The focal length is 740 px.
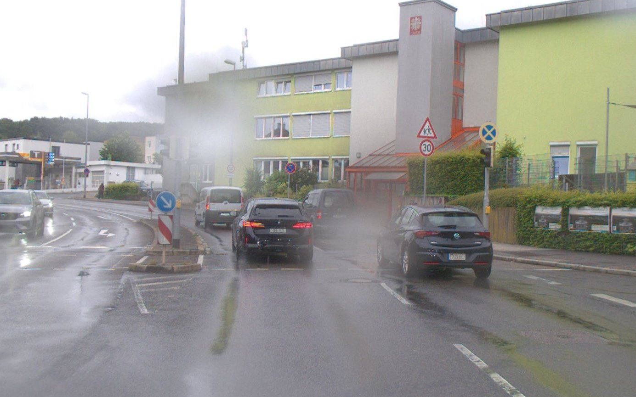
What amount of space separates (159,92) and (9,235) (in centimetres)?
4632

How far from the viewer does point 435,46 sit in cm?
4162

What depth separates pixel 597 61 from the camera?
37250mm

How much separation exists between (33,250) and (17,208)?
6.47m

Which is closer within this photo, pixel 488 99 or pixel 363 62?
pixel 488 99

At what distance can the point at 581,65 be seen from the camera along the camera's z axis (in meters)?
37.7

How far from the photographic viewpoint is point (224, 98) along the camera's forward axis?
61988mm

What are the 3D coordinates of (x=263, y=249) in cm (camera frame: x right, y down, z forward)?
(-126, 114, 1725)

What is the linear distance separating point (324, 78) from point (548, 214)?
112 ft

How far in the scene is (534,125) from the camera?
39185 mm

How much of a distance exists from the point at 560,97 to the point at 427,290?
88.9 ft

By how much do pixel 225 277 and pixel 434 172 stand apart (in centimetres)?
1979

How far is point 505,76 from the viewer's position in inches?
1588

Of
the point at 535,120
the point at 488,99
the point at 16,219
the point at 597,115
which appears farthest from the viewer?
the point at 488,99

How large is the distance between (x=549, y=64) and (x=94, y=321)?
112 feet

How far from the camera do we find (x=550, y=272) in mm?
16219

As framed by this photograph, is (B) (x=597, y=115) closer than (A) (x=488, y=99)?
Yes

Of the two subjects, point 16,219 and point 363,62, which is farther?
point 363,62

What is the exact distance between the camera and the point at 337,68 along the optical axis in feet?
179

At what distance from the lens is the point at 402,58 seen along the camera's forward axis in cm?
4272

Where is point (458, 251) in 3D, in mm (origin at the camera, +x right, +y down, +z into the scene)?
(2731, 983, 14337)

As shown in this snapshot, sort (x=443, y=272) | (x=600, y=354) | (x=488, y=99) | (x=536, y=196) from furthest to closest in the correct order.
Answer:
(x=488, y=99) > (x=536, y=196) > (x=443, y=272) > (x=600, y=354)

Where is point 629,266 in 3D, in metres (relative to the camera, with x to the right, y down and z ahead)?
(7.06, 1.47, 16.71)
